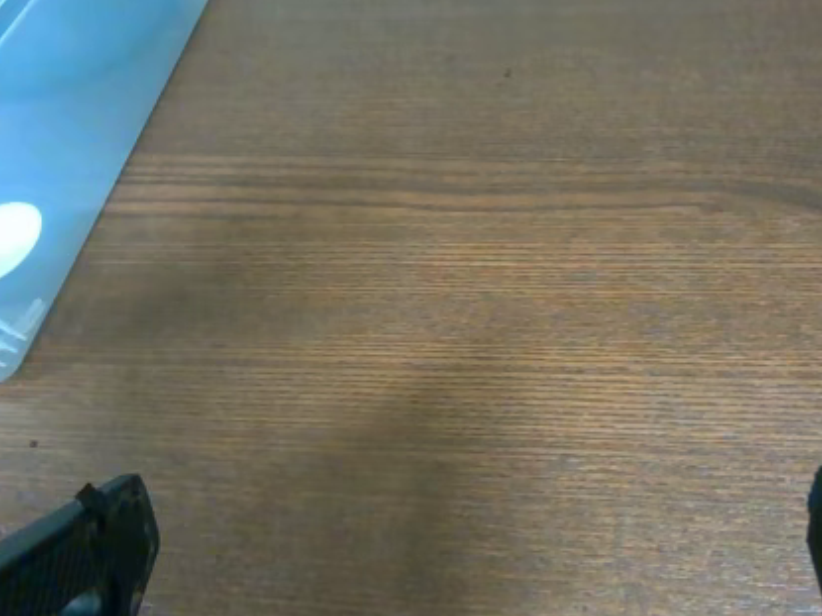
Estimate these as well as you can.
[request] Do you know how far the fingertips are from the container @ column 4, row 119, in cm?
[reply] 21.6 centimeters
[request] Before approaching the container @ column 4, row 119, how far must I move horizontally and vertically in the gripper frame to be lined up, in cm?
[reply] 15.7 centimeters left, 2.9 centimeters up
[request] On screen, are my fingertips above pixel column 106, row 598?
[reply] yes
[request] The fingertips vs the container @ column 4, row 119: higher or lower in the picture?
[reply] lower
